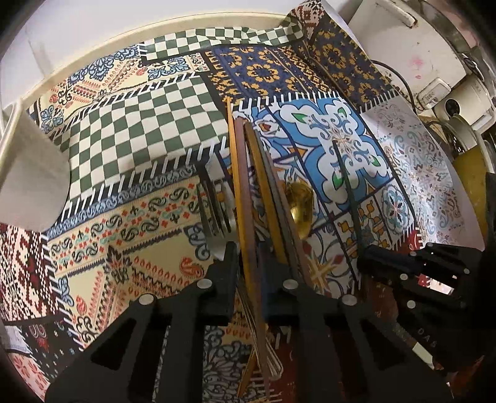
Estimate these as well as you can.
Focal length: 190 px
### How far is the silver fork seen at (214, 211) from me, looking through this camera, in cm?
14.0

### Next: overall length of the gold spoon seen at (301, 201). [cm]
4.0

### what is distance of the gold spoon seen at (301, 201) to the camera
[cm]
14.3

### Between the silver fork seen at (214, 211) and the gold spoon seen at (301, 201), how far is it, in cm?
6.6

